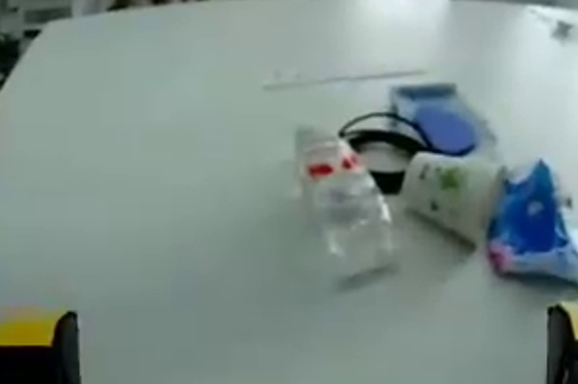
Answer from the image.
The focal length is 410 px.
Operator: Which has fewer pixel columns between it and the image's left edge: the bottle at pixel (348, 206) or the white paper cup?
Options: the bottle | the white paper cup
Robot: the bottle
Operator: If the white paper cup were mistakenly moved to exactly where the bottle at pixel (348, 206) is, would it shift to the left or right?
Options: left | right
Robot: left
